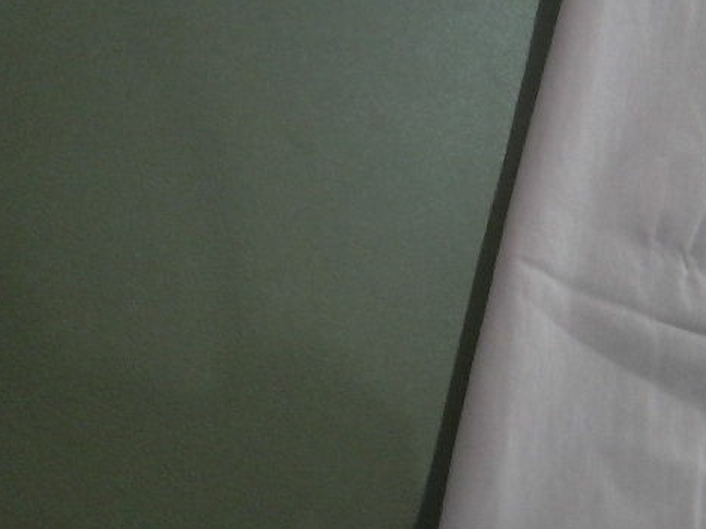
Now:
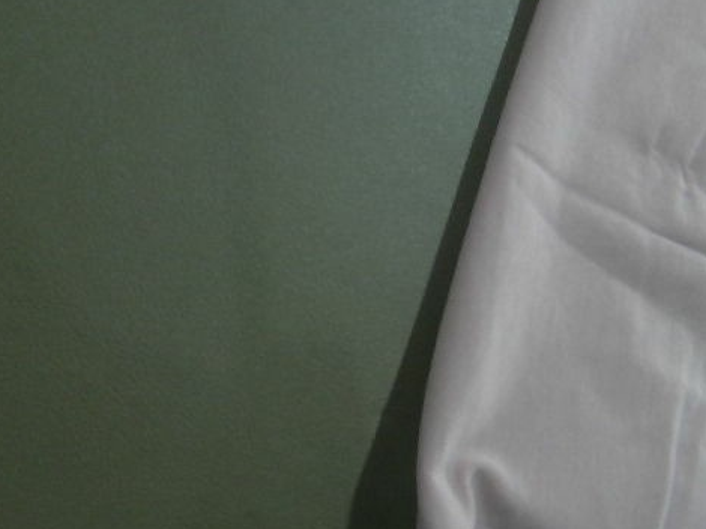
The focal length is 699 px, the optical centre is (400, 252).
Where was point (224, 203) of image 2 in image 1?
[247, 348]
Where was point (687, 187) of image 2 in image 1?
[689, 273]
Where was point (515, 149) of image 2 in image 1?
[520, 261]
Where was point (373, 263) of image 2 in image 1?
[392, 388]
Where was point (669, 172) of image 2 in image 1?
[670, 261]
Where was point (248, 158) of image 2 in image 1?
[267, 301]
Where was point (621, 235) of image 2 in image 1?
[629, 329]
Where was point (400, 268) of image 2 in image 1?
[419, 389]
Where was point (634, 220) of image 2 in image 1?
[640, 313]
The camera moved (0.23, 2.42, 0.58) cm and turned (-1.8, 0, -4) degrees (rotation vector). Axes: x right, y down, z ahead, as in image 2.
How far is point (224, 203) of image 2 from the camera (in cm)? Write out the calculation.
Same point in image 1: (247, 348)
Lens distortion: small
With the camera's turn undone = (247, 348) rotated by (1.8, 0, 4) degrees = (242, 315)
Parallax in y = 315 - 203 = 112 px
Pixels from centre = 315 - 252 = 63 px
Depth = (focal length * move down - pixels from centre * move ahead) / parallax = (699 * 2.42 - 63 * 0.58) / 112 = (1691.58 - 36.54) / 112 = 1655.04 / 112 = 14.8 cm
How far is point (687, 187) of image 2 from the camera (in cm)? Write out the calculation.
Same point in image 1: (689, 273)
Lens distortion: small
With the camera's turn undone = (689, 273) rotated by (1.8, 0, 4) degrees = (687, 271)
Parallax in y = 271 - 187 = 84 px
Pixels from centre = 271 - 252 = 19 px
Depth = (focal length * move down - pixels from centre * move ahead) / parallax = (699 * 2.42 - 19 * 0.58) / 84 = (1691.58 - 11.02) / 84 = 1680.56 / 84 = 20.0 cm
